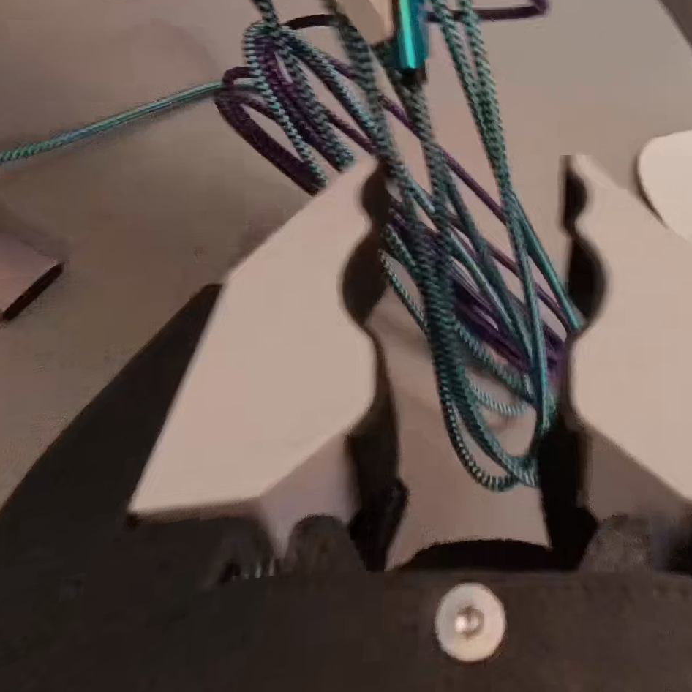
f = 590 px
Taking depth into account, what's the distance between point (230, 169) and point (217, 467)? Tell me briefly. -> roughly 184 mm
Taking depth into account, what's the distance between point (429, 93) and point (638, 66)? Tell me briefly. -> roughly 138 mm
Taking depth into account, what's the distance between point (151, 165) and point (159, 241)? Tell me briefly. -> roughly 31 mm
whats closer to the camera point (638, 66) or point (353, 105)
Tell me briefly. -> Point (353, 105) is nearer the lens.
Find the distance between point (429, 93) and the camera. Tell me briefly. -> Maybe 262 mm.
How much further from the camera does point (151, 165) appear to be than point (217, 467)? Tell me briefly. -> The gap is 157 mm.
